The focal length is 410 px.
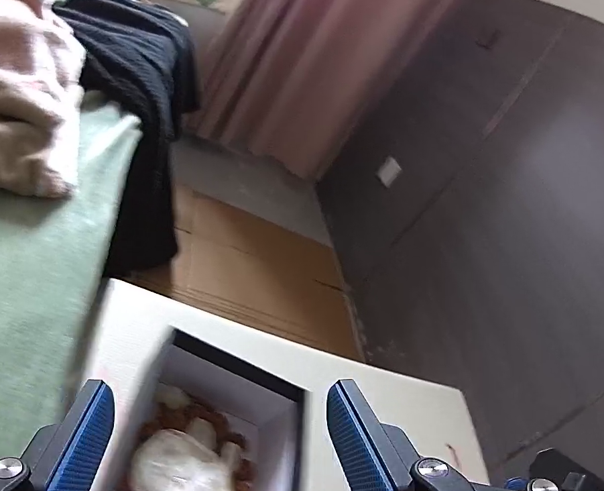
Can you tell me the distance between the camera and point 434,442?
377mm

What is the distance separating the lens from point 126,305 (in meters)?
0.28

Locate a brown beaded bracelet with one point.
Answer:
(242,456)

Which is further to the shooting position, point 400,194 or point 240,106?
point 240,106

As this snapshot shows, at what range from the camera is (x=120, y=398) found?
0.749 ft

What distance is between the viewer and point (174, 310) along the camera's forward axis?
311mm

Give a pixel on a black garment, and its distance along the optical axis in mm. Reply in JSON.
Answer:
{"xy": [141, 80], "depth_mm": 554}

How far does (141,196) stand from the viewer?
666mm

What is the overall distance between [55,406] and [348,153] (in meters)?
1.56

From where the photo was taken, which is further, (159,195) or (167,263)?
(167,263)

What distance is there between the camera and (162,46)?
0.80m

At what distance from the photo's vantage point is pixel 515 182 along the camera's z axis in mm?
903

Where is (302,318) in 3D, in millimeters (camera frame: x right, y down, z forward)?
(2, 198, 1112)

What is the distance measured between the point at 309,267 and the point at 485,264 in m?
0.59

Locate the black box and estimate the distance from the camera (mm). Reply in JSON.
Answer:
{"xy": [208, 449], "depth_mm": 213}

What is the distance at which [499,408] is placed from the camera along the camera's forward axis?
723 millimetres

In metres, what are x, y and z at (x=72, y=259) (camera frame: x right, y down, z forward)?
(-0.182, 0.009, 0.292)

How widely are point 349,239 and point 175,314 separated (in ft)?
3.85

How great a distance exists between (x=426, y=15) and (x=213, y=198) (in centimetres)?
106.1

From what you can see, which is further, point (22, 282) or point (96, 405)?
point (22, 282)
